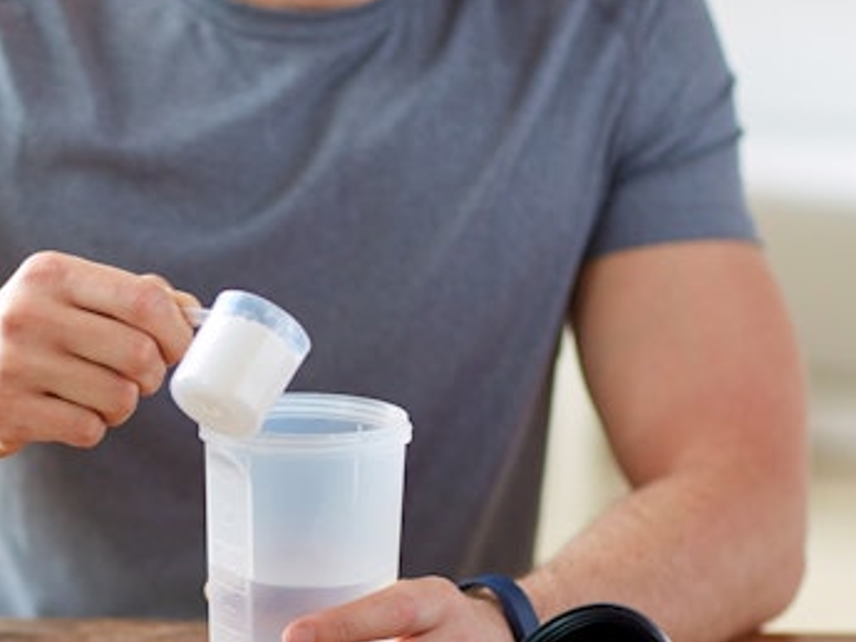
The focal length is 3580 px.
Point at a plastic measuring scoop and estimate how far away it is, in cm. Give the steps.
Position in the image: (239, 363)
Opposite edges: (204, 427), (271, 303)
Size in the image = √((271 − 204)² + (427 − 303)²) = 141 px
Actual size ≈ 5.3 cm
Distance = focal length × actual size / size in the image = 3580 × 5.3 / 141 = 134.6 cm
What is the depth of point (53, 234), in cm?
191.7
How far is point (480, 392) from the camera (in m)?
1.976
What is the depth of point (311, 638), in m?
1.409
